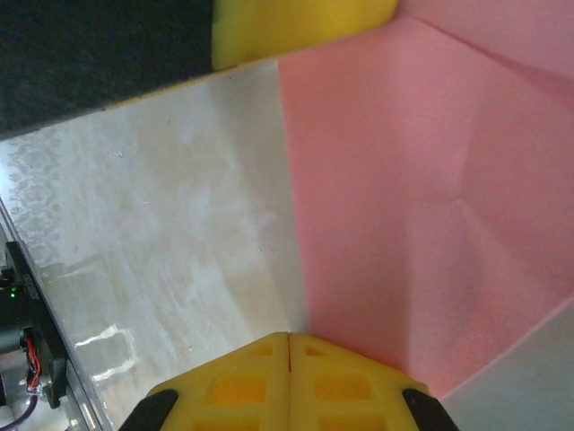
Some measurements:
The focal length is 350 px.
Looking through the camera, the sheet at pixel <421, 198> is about 6.8 centimetres away.
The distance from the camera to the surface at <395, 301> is 7.4 centimetres.
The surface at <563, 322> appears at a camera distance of 5.4 centimetres.
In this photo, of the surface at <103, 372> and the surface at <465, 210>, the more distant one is the surface at <103, 372>.
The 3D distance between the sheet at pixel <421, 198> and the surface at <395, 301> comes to 2.2 centimetres.
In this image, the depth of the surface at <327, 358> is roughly 7.6 centimetres.
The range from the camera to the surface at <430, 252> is 6.8 centimetres.
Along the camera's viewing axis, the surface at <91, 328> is 23.0 centimetres out.
